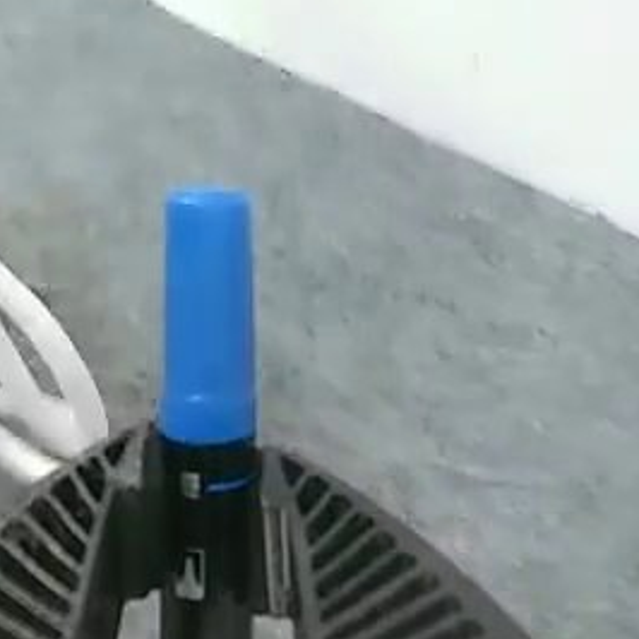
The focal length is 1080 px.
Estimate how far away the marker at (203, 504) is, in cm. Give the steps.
True size ≈ 1.0 cm
Opposite edges: (164, 504), (253, 504)
Size in the image = 253 − 164 = 89 px
Distance = focal length × true size ÷ size in the image = 1080 × 1.0 ÷ 89 = 12.1 cm
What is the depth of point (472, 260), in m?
0.380
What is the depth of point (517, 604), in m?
0.283
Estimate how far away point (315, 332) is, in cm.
33.9
